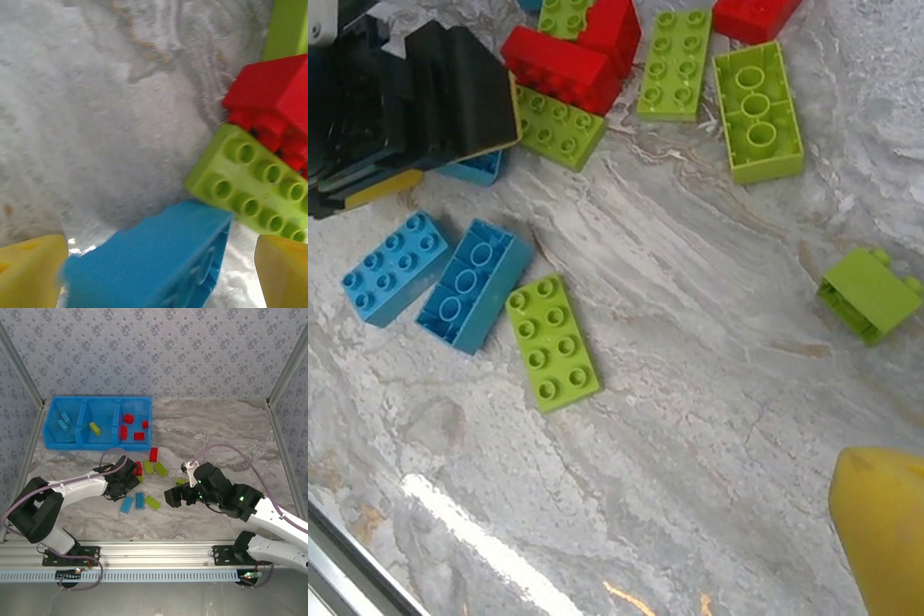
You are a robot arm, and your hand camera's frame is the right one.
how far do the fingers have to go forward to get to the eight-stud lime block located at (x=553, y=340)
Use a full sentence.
The remaining forward travel before the fingers are even with the eight-stud lime block located at (x=553, y=340) is 17.1 cm.
